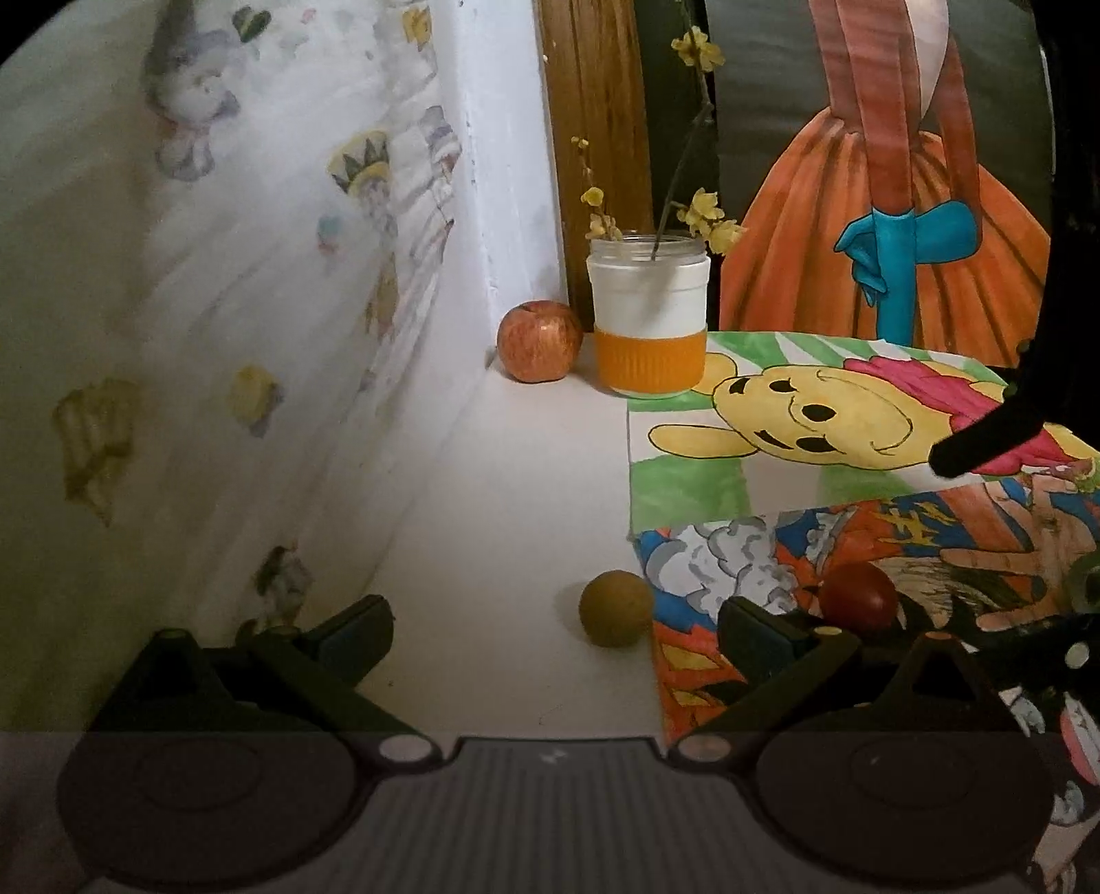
For the sentence 'the small tan round fruit at <617, 600> is ___ than the jar', which word would give a correct statement, smaller or bigger?
smaller

If a second camera were placed far out along the first camera's view direction, facing back at it, which object would it see as more distant, the small tan round fruit at <617, 600> or the jar?
the small tan round fruit

Suppose the reddish apple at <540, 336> and the small tan round fruit at <617, 600> traded containers that were each made to measure. Which would end up not fitting, the small tan round fruit at <617, 600> or the reddish apple?
the reddish apple

If the items were listed from top to bottom as they appear in the image, would the small tan round fruit at <617, 600> come before the reddish apple?
no

